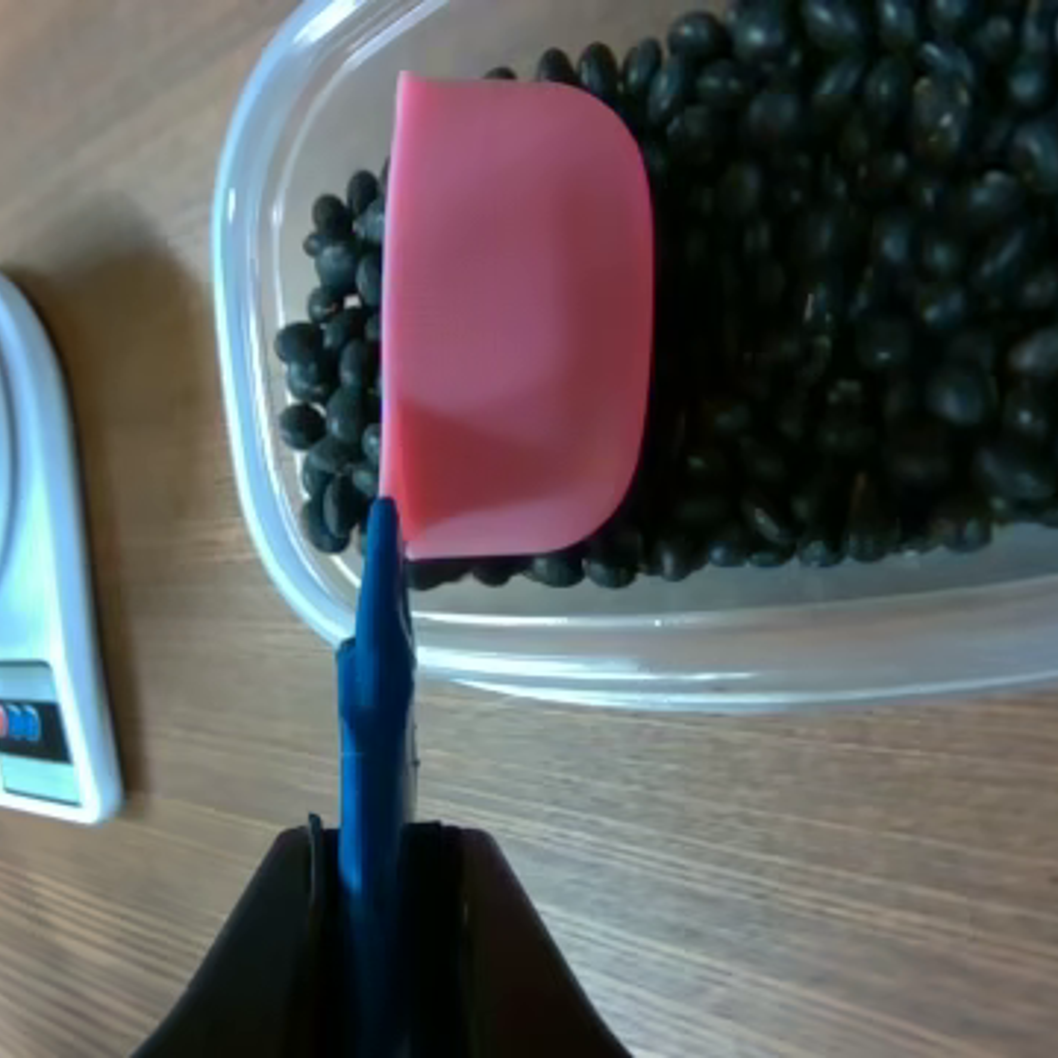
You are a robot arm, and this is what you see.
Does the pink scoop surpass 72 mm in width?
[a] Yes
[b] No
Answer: b
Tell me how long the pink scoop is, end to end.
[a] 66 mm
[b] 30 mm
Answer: a
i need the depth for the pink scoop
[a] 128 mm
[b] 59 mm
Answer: a
